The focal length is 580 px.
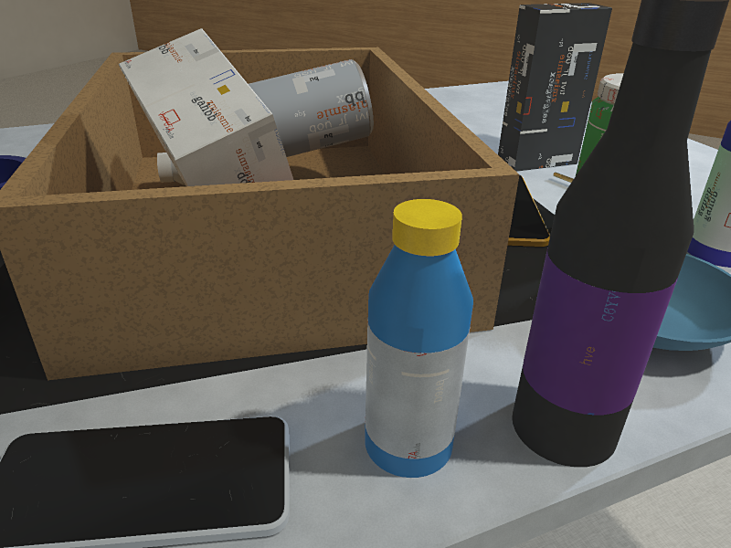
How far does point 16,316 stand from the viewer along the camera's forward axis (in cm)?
42.2

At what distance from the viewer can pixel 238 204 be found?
1.079 feet

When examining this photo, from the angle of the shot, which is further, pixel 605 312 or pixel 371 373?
pixel 371 373

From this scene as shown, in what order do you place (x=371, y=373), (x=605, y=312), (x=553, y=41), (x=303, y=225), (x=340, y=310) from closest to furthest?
(x=605, y=312)
(x=371, y=373)
(x=303, y=225)
(x=340, y=310)
(x=553, y=41)

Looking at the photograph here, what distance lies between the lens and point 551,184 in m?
0.65

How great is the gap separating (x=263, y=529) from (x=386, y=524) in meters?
0.06

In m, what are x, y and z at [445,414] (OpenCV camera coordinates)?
(0.040, 0.071, 0.290)

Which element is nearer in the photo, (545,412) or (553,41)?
(545,412)

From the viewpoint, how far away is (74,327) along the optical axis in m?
0.35

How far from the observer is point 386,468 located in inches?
12.22

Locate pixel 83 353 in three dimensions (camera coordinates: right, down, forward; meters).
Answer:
(-0.176, 0.050, 0.361)

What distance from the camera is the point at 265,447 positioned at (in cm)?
31.4

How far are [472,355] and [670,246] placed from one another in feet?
0.57

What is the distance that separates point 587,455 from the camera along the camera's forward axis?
12.27 inches

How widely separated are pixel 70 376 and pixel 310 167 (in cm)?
37.8

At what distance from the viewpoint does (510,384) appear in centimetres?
37.1

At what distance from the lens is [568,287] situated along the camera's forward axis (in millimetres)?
269

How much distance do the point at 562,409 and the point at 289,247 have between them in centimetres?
17.9

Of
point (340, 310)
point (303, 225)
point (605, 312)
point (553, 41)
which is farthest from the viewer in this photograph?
point (553, 41)

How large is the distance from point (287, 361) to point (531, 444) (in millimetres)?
162

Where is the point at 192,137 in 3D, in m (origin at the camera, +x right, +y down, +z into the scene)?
(-0.108, -0.085, 0.359)

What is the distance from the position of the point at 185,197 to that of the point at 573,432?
245 millimetres

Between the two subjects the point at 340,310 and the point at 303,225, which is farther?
the point at 340,310
